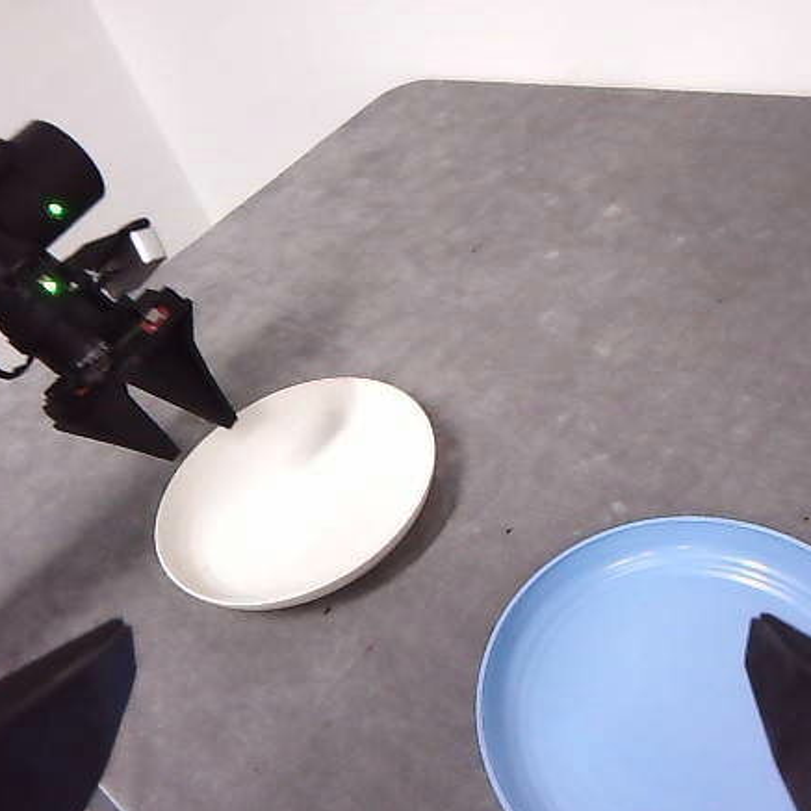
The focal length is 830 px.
[request] Which way is the blue plate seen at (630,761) from the fingertips, left or right, and how far in m? A rough figure will do.
[reply] Right: 0.09m
[request] if the hand moves 0.51m straight ahead, does it still fall short of the blue plate
(yes/no)
[reply] No
